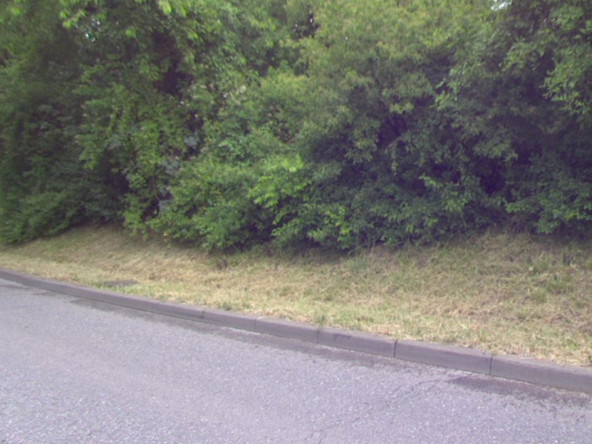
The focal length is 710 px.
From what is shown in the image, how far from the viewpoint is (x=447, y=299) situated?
26.3ft

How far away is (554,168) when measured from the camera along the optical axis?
7.98 meters

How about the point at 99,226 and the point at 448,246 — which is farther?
the point at 99,226

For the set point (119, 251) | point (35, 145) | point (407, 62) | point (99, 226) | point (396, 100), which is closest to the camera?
point (407, 62)

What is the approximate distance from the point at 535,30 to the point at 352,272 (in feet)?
12.6

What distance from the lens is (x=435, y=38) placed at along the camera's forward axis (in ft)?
27.4

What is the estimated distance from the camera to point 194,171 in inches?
515

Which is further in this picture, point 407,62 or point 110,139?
point 110,139

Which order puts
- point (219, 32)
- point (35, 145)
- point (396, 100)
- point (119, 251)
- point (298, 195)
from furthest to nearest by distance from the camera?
point (35, 145)
point (119, 251)
point (219, 32)
point (298, 195)
point (396, 100)

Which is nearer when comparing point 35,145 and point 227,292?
point 227,292

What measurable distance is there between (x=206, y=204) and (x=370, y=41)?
5133 millimetres

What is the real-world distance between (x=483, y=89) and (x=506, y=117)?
765 millimetres

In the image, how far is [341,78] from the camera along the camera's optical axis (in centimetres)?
900

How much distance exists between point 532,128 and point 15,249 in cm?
1548

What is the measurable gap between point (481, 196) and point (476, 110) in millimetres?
1042

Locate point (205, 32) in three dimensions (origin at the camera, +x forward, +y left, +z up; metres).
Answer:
(12.98, 1.61, 3.34)

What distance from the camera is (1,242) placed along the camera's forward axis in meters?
20.0

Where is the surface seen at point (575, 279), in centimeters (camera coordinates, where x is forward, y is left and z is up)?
(725, -295, -59)

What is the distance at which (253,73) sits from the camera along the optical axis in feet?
46.8

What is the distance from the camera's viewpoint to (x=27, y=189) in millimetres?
21608

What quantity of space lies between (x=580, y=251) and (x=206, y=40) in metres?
8.28

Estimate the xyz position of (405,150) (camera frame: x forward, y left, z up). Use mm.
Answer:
(9849, -1547, 971)

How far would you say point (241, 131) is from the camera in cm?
1311
